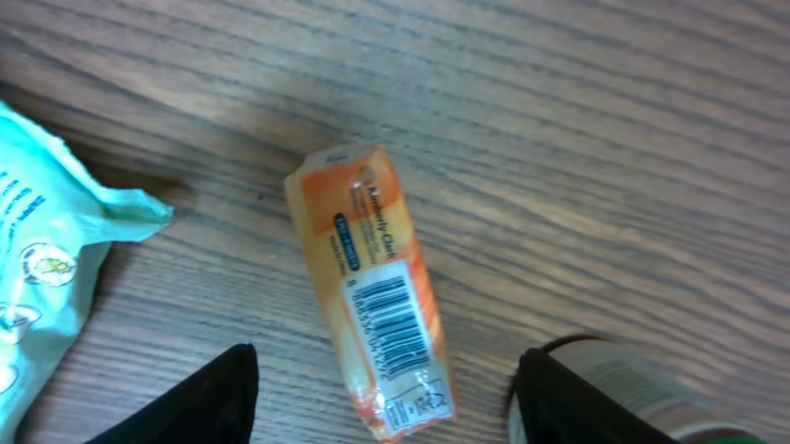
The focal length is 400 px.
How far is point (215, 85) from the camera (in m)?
0.129
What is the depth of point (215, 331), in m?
0.143
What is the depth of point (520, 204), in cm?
15.4
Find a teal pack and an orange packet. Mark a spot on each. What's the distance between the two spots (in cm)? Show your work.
Teal pack: pixel (64, 215), depth ≈ 9.7 cm
Orange packet: pixel (347, 204), depth ≈ 8.9 cm
Difference across the image ≈ 7.0 cm
Depth difference = 9.7 - 8.9 = 0.8 cm
Straight-line distance = √(difference across the image² + depth difference²) = √(7.0² + 0.8²) = 7.0 cm
